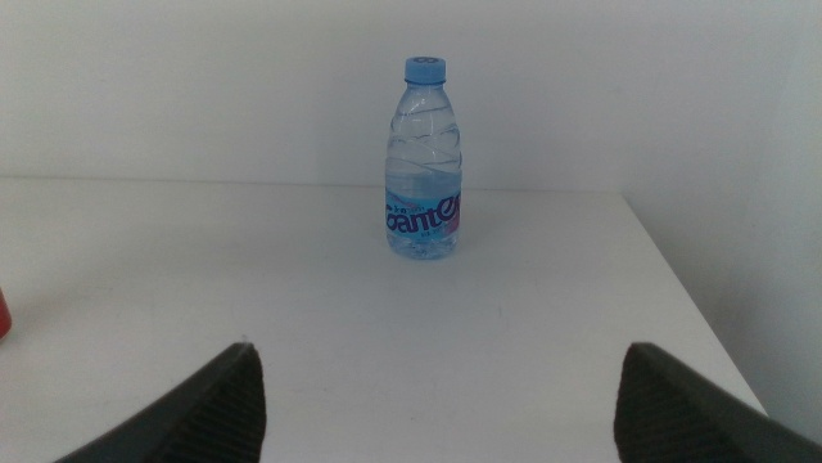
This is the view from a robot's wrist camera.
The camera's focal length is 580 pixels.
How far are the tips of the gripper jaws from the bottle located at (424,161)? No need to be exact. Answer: About 369 mm
